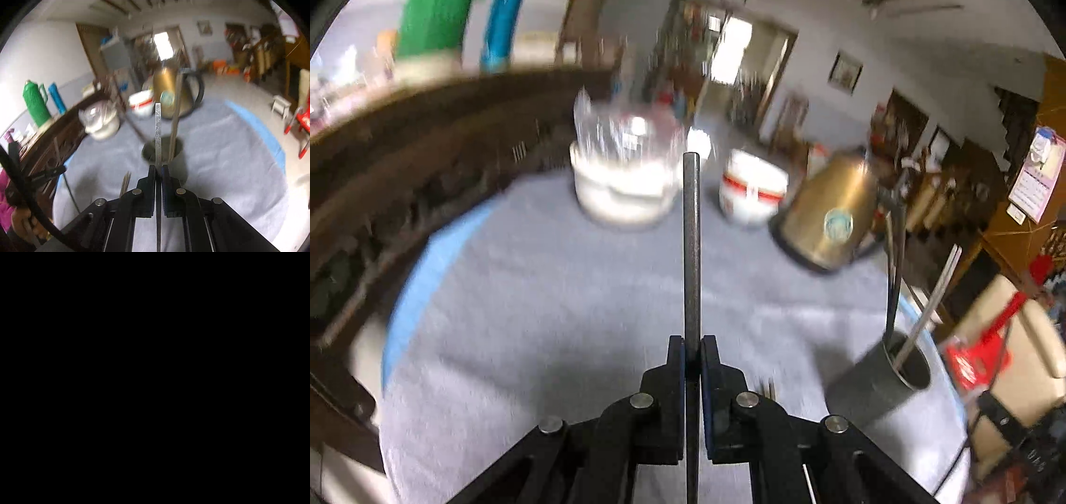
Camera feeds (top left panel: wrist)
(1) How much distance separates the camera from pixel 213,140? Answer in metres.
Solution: 0.325
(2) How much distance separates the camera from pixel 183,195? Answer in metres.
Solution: 0.075
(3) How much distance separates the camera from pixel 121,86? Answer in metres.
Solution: 1.915
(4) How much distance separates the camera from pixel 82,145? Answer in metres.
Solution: 0.563
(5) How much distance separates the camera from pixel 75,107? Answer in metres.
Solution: 0.594
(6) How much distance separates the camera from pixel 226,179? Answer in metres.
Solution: 0.222
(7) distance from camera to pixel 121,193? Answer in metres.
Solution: 0.276
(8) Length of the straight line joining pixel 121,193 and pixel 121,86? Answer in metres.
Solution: 2.011
